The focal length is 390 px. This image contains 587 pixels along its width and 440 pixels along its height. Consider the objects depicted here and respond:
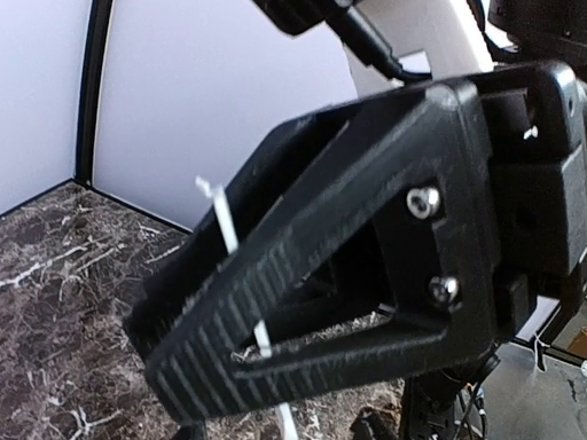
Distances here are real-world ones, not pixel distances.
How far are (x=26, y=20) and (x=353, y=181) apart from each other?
0.683 metres

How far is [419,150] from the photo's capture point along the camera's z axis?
72 mm

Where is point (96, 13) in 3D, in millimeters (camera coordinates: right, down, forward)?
(-371, -397, 615)

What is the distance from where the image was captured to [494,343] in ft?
0.289

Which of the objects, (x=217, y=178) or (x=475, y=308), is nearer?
(x=475, y=308)

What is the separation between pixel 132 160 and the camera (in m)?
0.757

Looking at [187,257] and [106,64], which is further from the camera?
[106,64]

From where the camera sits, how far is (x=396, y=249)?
87 mm

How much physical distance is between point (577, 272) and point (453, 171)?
0.045 meters

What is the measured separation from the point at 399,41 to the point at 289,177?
50 mm

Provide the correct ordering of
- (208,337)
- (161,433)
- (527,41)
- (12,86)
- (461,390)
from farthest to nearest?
(12,86), (461,390), (161,433), (527,41), (208,337)

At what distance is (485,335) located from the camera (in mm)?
85

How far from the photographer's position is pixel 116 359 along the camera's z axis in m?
0.418

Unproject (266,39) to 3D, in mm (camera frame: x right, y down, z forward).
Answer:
(-41, -291, 589)

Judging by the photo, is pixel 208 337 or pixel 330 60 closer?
pixel 208 337

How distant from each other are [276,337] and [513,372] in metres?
0.661

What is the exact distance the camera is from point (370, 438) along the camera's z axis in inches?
3.04

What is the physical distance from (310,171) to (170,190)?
2.379 feet

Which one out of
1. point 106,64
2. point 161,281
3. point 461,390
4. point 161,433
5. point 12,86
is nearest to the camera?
point 161,281

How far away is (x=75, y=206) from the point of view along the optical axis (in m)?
0.648

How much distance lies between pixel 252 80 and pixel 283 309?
57.6 cm

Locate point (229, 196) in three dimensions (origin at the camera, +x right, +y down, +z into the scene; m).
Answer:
(-0.016, -0.006, 0.101)

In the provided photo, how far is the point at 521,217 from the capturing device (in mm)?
78
